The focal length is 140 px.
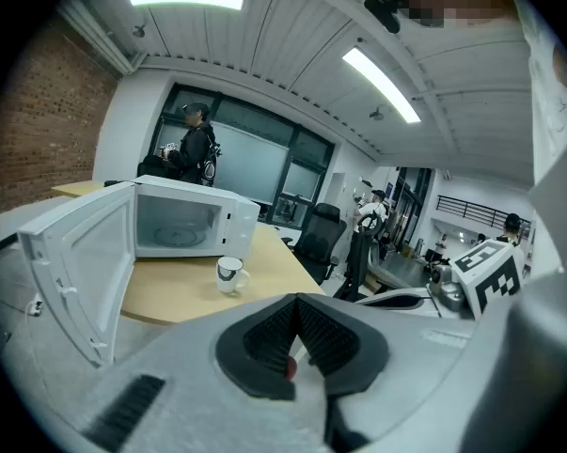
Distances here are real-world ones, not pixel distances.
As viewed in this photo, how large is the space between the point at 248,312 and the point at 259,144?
2.761 meters

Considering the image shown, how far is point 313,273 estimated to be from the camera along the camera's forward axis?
1291mm

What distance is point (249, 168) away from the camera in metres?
2.406

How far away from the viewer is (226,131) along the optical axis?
2062 mm

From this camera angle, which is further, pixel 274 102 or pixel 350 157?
pixel 350 157

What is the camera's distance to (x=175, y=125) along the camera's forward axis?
169.4cm

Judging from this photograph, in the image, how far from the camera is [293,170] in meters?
2.667

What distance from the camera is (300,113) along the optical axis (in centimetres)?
208.8

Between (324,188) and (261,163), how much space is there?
1341 millimetres

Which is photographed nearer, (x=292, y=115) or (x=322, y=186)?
(x=292, y=115)

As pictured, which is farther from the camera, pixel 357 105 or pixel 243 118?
pixel 243 118

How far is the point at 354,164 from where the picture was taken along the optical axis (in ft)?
8.884

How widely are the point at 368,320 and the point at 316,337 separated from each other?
3.6 centimetres

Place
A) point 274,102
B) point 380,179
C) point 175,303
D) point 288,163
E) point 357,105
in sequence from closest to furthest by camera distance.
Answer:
point 175,303 → point 357,105 → point 274,102 → point 288,163 → point 380,179

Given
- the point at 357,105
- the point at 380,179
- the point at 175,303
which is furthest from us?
the point at 380,179

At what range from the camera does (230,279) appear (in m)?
0.369

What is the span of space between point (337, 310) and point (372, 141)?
3.504 m

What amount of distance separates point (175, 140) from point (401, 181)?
5559 millimetres

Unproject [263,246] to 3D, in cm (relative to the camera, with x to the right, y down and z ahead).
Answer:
(-11.4, 11.6, 80.5)

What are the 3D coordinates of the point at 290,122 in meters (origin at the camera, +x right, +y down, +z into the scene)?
(0.112, -1.987, 2.358)

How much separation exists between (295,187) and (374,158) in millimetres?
2023

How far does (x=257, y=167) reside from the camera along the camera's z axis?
244.6cm

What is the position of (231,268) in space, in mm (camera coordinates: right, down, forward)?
(-143, 115, 371)
